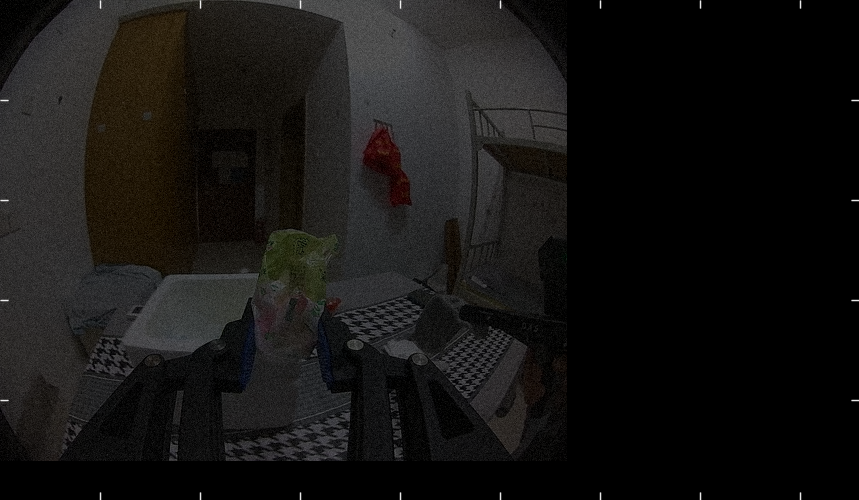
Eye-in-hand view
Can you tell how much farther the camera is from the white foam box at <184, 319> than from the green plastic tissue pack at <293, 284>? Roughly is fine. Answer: 20 centimeters
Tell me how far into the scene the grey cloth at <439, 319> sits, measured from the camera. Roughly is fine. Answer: 20 centimeters
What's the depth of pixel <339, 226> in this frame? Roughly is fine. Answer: 161 centimeters
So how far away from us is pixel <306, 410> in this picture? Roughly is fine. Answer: 25 centimeters
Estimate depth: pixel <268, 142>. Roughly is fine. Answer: 344 centimeters
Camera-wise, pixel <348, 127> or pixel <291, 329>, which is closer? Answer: Pixel <291, 329>
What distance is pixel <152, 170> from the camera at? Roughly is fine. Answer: 112 centimeters
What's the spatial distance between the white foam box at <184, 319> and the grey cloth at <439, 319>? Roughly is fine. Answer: 36 centimeters
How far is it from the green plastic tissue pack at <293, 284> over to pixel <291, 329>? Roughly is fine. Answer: 2 centimeters
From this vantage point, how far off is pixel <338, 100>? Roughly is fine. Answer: 140 centimeters
